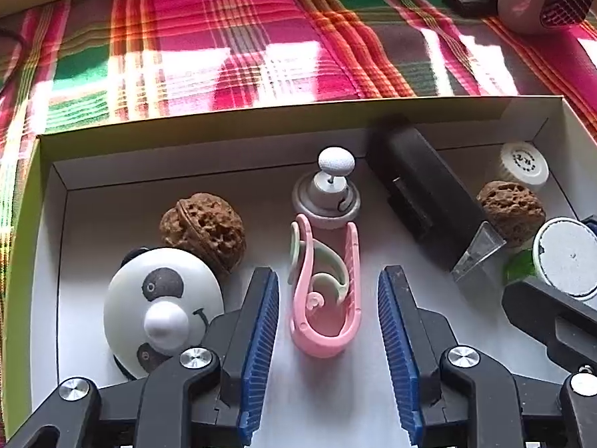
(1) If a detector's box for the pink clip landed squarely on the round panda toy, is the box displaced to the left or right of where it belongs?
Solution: Left.
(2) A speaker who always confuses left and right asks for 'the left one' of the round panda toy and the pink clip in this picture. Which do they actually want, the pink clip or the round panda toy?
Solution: The pink clip.
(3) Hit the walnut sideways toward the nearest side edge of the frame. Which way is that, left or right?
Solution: Left.
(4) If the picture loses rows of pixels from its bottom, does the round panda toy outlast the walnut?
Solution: No.
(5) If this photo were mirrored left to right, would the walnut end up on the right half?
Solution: Yes.
